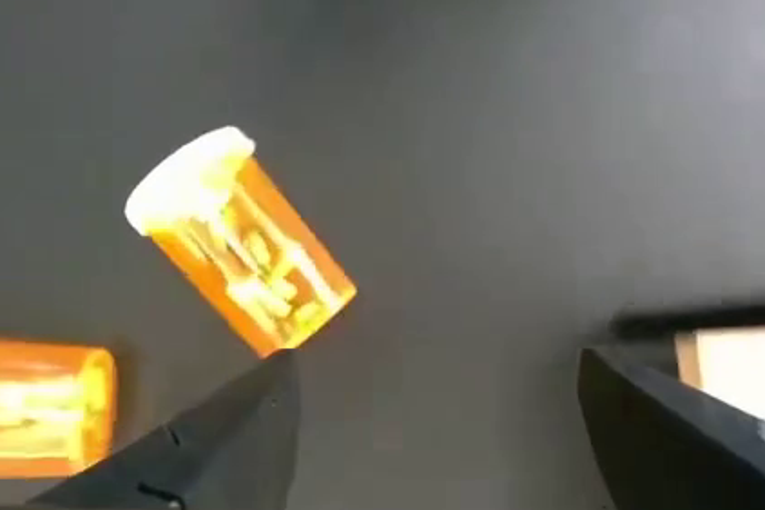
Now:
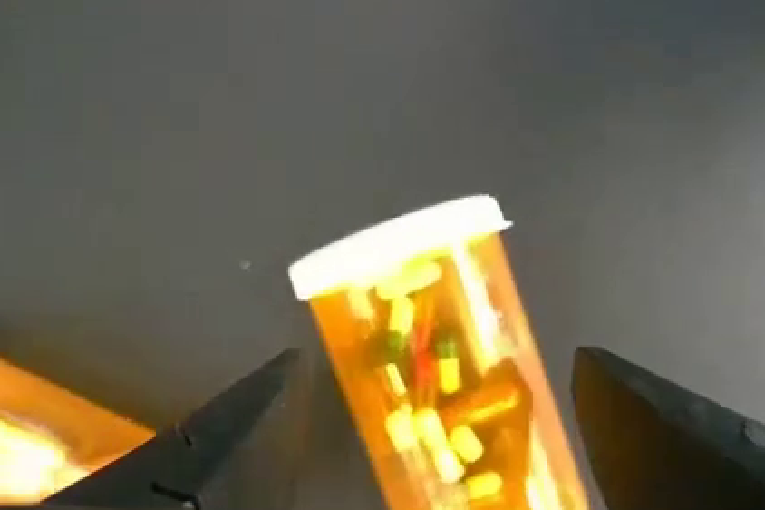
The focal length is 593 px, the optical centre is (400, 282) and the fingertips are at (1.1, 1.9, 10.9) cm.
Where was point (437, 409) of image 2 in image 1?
[259, 275]
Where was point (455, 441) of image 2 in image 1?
[277, 290]
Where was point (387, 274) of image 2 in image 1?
[197, 204]
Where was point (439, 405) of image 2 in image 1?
[260, 273]
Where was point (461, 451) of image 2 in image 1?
[282, 294]
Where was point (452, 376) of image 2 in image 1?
[263, 254]
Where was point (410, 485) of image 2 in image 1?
[258, 327]
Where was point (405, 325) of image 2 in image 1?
[222, 233]
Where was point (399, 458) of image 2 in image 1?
[246, 313]
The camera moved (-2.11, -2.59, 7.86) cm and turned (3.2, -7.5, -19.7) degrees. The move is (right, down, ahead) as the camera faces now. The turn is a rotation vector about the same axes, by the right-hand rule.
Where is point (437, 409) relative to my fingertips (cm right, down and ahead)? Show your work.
Same point in image 1: (259, 275)
Lens distortion: small
With the camera's turn undone = (259, 275) rotated by (-3.2, 7.5, 19.7) degrees = (342, 274)
Shift in y = 274 − 409 = -135 px
Pixels from centre = 274 − 282 = -8 px
Depth = (focal length × move down − pixels from centre × move ahead) / shift = (593 × (-2.59) − (-8) × 7.86) / (-135) = (-1535.87 − (-62.88)) / (-135) = -1472.99 / (-135) = 10.9 cm
Right of the camera = (x − centre x) × depth / focal length = (437 − 400) × 10.9 / 593 = 0.7 cm
Down from the camera = (y − centre y) × depth / focal length = (409 − 282) × 10.9 / 593 = 2.3 cm
From the fingertips = (right, down, depth) − fingertips = (0.7, 2.3, 10.9) − (1.1, 1.9, 10.9) = (-0.4, 0.4, 0.0) cm
Would the fingertips close on that exact spot? yes
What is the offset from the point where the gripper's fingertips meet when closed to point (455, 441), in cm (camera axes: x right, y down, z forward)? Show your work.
Same point in image 1: (277, 290)
Lens distortion: small
With the camera's turn undone = (277, 290) rotated by (-3.2, 7.5, 19.7) degrees = (354, 294)
Shift in y = 294 − 441 = -147 px
Pixels from centre = 294 − 282 = 12 px
Depth = (focal length × move down − pixels from centre × move ahead) / shift = (593 × (-2.59) − 12 × 7.86) / (-147) = (-1535.87 − 94.32) / (-147) = -1630.19 / (-147) = 11.1 cm
Right of the camera = (x − centre x) × depth / focal length = (455 − 400) × 11.1 / 593 = 1.0 cm
Down from the camera = (y − centre y) × depth / focal length = (441 − 282) × 11.1 / 593 = 3.0 cm
From the fingertips = (right, down, depth) − fingertips = (1.0, 3.0, 11.1) − (1.1, 1.9, 10.9) = (-0.1, 1.1, 0.2) cm
Would the fingertips close on that exact spot? maybe
